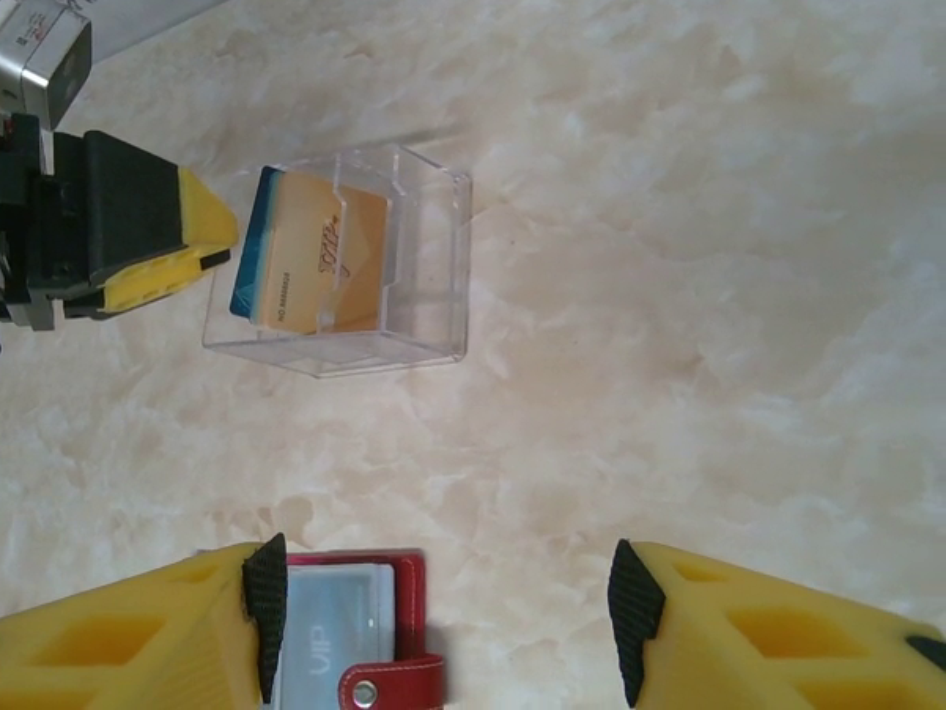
Query: Putting the thin blue rectangular credit card at (262,218) and the wallet in a lunchbox without changing their sideways order in the image, on which side does the wallet end up: left or right?
Result: right
Query: Which is safer from a crop that removes the top part of the photo, the wallet or the thin blue rectangular credit card at (262,218)?
Result: the wallet
Query: If the image were flipped so that left becomes right, which side of the thin blue rectangular credit card at (262,218) would the wallet be on, left or right?
Result: left
